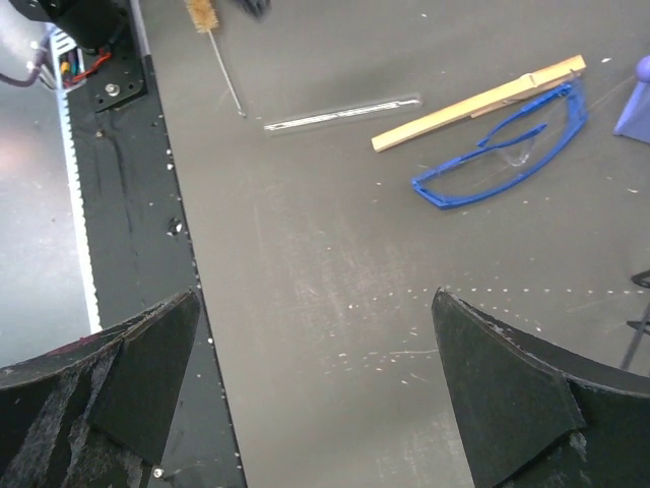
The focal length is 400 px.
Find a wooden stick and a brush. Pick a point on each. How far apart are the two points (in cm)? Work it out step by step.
Wooden stick: pixel (546, 78), depth ≈ 32.0 cm
Brush: pixel (208, 19), depth ≈ 42.1 cm
Gap in the image plane ≈ 32.2 cm
Depth gap = 42.1 − 32.0 = 10.1 cm
Total distance = √(gap in the image plane² + depth gap²) = √(32.2² + 10.1²) = 33.7 cm
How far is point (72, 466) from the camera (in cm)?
7.4
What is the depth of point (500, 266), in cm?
32.0
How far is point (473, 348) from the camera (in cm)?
11.1
